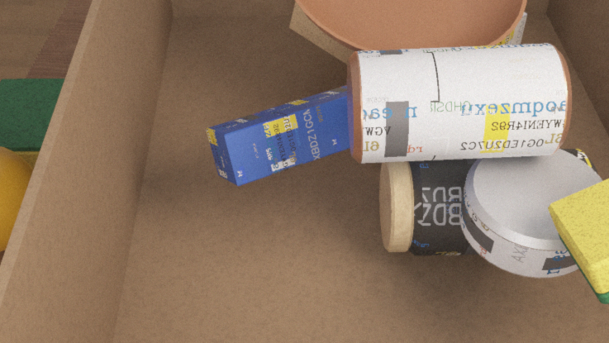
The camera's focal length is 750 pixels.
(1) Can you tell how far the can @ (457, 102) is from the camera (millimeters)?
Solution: 411
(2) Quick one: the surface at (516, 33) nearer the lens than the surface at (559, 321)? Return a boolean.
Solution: false
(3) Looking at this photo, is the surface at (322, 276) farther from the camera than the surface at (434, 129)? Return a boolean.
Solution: true
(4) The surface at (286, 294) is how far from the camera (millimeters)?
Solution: 510
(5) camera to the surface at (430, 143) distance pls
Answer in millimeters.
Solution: 421
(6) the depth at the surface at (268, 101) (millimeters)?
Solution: 671
